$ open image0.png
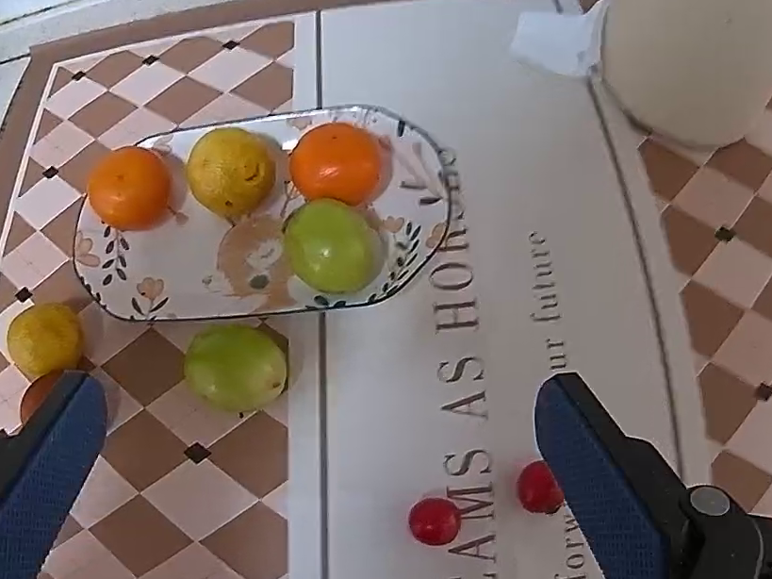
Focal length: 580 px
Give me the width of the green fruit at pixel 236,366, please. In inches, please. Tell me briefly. Close to 2.5 in.
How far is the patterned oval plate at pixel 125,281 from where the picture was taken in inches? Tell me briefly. That's 16.4 in.
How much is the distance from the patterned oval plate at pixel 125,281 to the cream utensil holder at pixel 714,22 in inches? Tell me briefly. Around 17.7 in, point to point.
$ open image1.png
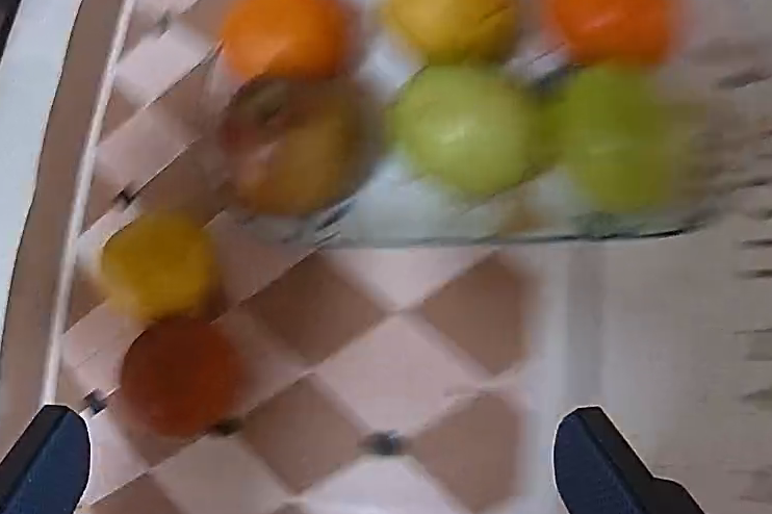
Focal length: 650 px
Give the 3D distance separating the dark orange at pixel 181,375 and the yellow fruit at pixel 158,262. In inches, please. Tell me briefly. 2.1 in or so.
